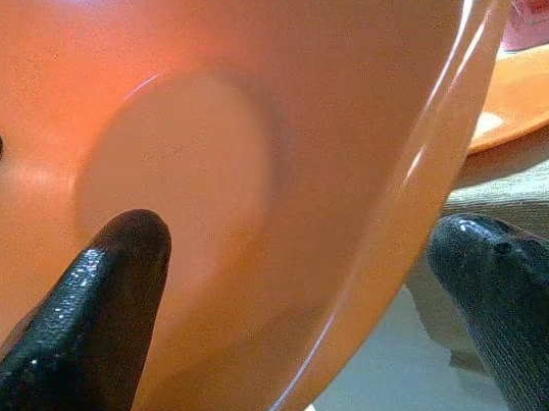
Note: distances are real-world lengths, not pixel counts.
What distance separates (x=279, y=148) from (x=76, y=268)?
0.270 feet

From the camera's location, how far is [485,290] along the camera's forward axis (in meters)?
0.082

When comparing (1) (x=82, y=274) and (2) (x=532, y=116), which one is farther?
(2) (x=532, y=116)

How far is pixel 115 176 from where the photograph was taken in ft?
0.548

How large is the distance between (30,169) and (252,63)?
0.325 ft

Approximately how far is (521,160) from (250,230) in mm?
227

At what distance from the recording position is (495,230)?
0.272 ft

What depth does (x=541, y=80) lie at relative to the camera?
0.372 metres

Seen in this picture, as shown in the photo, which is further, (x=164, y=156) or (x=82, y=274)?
(x=164, y=156)

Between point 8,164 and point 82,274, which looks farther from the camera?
point 8,164

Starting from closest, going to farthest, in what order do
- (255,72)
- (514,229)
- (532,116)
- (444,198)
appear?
1. (444,198)
2. (514,229)
3. (255,72)
4. (532,116)

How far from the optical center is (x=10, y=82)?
16.7cm

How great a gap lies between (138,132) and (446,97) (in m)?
0.138

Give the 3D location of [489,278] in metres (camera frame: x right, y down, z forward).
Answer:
(0.041, 0.014, 0.080)

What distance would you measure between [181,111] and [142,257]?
0.098 m

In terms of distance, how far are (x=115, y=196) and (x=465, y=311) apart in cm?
13.0

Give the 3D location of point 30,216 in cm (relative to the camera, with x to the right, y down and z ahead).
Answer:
(-9.4, 0.4, 15.9)

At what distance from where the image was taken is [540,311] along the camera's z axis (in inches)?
2.65

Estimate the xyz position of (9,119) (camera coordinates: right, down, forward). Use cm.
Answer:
(-10.6, -3.4, 16.5)

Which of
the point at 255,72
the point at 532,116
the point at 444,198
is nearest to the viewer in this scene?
the point at 444,198

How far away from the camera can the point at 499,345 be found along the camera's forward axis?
0.259 ft

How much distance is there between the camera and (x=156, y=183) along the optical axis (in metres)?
0.159

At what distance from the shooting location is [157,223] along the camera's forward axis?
0.310 feet
